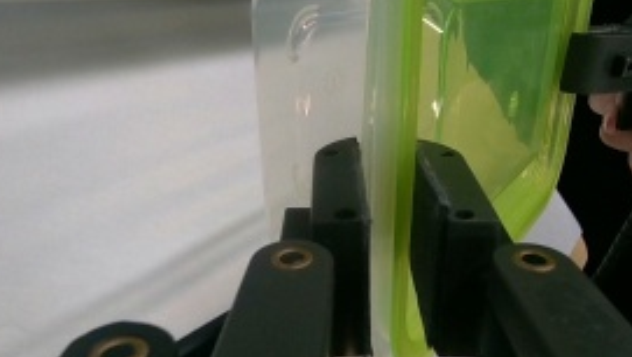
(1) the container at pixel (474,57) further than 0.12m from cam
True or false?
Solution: True.
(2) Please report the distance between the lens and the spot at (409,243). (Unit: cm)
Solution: 10.7
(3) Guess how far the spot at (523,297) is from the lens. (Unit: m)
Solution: 0.065
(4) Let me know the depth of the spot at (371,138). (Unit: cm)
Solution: 10.4
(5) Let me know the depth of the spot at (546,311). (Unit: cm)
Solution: 6.2
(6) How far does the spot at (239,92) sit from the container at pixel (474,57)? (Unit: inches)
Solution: 5.7
